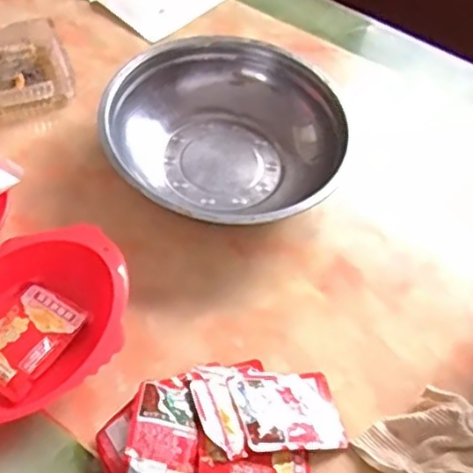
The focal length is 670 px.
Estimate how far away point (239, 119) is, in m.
0.662
